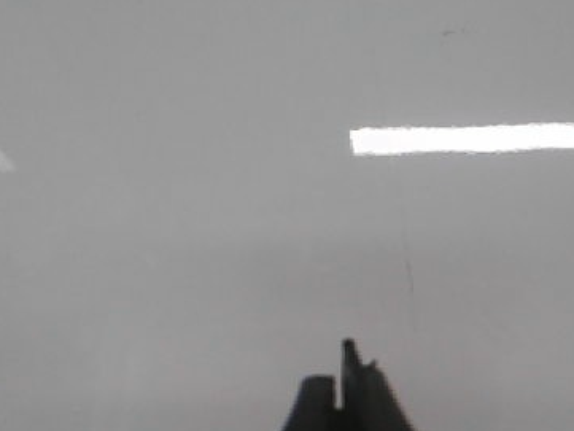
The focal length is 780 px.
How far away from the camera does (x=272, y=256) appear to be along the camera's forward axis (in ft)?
0.962

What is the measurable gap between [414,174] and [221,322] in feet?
0.298

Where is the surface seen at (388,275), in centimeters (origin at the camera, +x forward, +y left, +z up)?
(28.7, -3.8, -2.2)

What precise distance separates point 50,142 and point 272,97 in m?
0.089

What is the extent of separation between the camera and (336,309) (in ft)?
0.939

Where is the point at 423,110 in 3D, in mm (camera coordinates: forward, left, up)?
(300, -53, 41)

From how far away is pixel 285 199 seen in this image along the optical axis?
0.298m

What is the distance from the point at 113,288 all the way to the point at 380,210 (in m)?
0.104

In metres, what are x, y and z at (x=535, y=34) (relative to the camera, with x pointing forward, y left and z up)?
(0.302, -0.097, 0.071)

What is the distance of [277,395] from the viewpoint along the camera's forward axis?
283 mm

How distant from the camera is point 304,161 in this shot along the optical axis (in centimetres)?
30.1

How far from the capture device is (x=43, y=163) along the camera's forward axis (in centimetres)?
31.3

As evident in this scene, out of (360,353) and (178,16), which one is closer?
(360,353)

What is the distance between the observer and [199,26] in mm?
318

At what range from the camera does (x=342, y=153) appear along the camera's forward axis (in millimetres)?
300

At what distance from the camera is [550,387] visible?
10.72 inches

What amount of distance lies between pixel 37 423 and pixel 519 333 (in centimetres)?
17.8

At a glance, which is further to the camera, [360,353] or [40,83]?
[40,83]

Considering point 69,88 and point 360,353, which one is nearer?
point 360,353

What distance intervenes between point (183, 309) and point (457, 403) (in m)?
0.105

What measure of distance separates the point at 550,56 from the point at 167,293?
0.566ft
